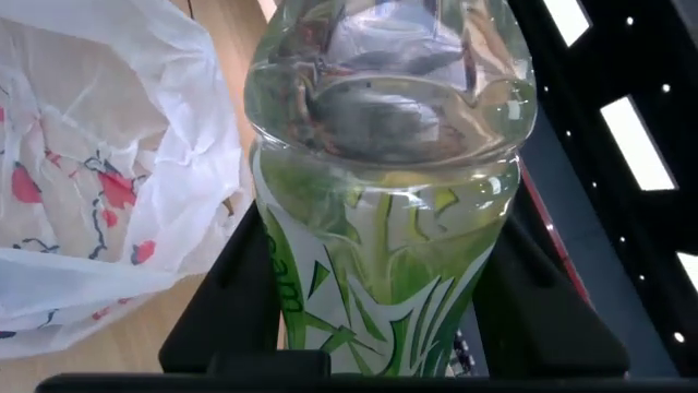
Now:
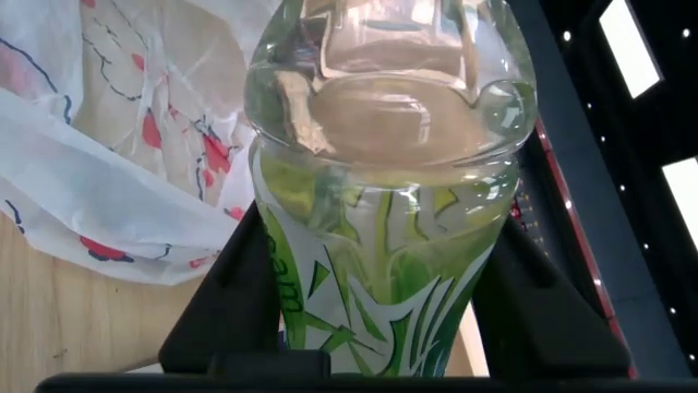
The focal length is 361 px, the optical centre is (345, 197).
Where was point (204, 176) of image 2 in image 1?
[104, 217]
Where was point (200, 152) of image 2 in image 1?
[96, 192]
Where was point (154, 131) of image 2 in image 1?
[28, 185]
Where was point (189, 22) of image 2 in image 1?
[61, 54]
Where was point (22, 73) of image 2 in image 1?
out of view
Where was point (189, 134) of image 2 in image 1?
[78, 177]
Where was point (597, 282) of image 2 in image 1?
[552, 227]
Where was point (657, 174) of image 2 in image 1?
[595, 117]
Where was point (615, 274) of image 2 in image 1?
[568, 217]
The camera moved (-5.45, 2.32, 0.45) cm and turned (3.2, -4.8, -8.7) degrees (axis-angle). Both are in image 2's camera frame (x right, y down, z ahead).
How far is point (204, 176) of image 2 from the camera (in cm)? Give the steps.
In image 1: (104, 217)
Lens distortion: small
Without the rotation = (104, 217) rotated by (-3.2, 4.8, 8.7) degrees = (143, 203)
Disparity in x = 143 - 204 = -61 px
Pixels from centre = 143 - 345 = -202 px
Depth = (focal length · move right - pixels from centre · move ahead) / disparity = (361 · (-5.45) - (-202) · 0.45) / (-61) = (-1967.45 - (-90.9)) / (-61) = -1876.55 / (-61) = 30.8 cm
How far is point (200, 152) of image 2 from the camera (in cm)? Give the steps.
In image 1: (96, 192)
Lens distortion: small
Without the rotation = (96, 192) rotated by (-3.2, 4.8, 8.7) degrees = (141, 178)
Disparity in x = 141 - 200 = -59 px
Pixels from centre = 141 - 345 = -204 px
Depth = (focal length · move right - pixels from centre · move ahead) / disparity = (361 · (-5.45) - (-204) · 0.45) / (-59) = (-1967.45 - (-91.8)) / (-59) = -1875.65 / (-59) = 31.8 cm
